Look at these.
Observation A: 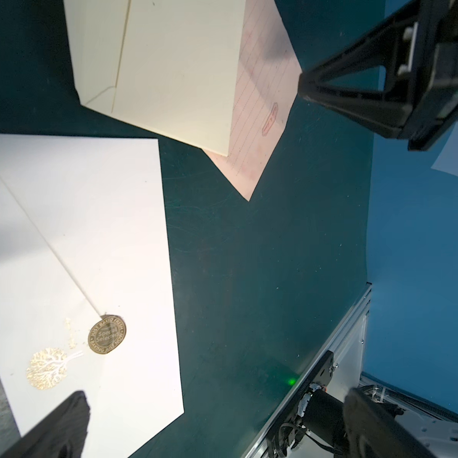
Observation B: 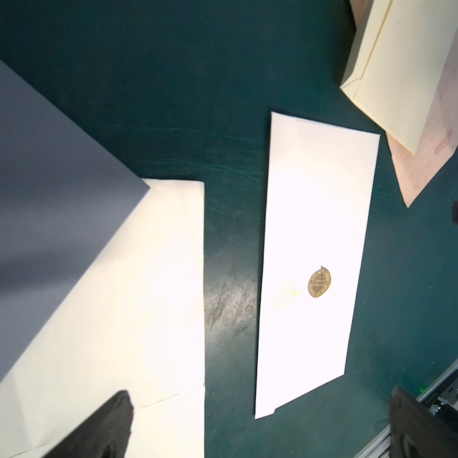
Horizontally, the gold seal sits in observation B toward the right.
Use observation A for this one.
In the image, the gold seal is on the left.
